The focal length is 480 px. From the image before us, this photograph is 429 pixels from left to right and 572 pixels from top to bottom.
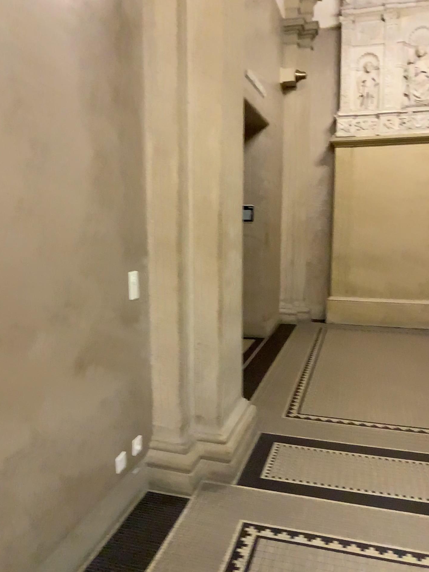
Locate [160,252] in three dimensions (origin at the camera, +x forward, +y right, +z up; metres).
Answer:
(2.59, -0.29, 0.18)

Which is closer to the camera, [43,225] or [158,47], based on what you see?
[43,225]

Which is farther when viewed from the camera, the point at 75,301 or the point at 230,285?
the point at 230,285

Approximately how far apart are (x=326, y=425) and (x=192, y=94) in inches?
96.2

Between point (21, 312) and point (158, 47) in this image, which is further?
point (158, 47)

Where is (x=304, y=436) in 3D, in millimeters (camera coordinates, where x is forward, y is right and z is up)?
(3339, 626, -1047)

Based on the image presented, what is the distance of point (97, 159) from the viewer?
6.86ft

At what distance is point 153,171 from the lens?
252cm

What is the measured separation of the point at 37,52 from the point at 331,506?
96.7 inches

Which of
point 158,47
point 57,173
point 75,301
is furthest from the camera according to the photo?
point 158,47

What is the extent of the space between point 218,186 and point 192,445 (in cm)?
150

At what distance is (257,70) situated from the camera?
3963 mm

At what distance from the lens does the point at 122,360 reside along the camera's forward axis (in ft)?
7.87

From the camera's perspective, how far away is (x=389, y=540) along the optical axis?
2230 mm

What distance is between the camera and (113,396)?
2.32 metres

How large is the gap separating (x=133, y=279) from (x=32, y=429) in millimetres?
959

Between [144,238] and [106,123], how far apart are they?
2.08 ft

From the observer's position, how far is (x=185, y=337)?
2.78m

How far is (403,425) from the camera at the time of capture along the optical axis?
3485mm

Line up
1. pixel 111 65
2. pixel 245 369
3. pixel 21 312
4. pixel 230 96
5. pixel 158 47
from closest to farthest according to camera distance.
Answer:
pixel 21 312 < pixel 111 65 < pixel 158 47 < pixel 230 96 < pixel 245 369

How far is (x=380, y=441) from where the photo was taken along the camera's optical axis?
128 inches

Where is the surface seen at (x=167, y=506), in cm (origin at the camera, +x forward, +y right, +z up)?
(252, -25, -116)

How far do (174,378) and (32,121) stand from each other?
1.57 meters
